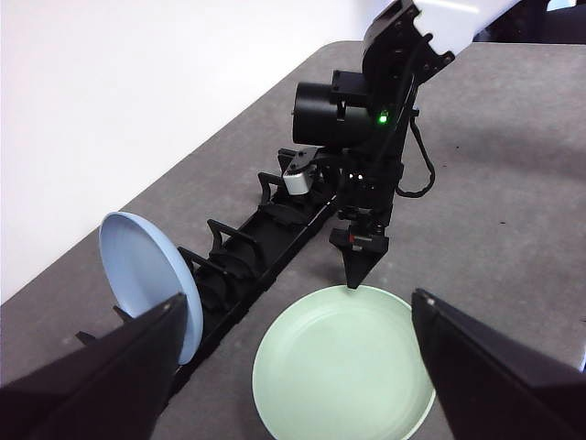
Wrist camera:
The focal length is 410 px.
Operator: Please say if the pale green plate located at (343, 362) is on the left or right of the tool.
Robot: right
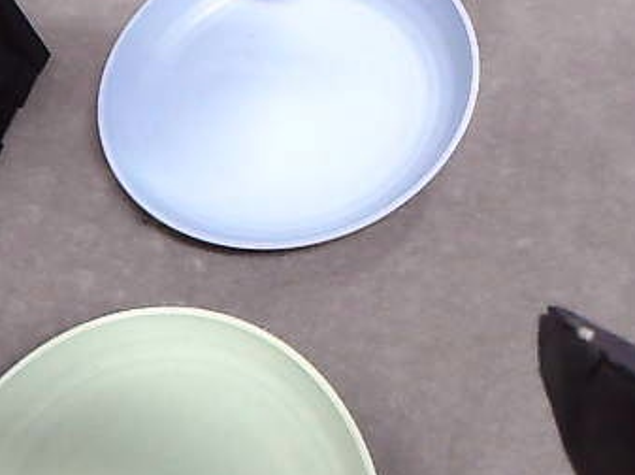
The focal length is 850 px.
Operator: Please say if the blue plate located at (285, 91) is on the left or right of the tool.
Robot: right
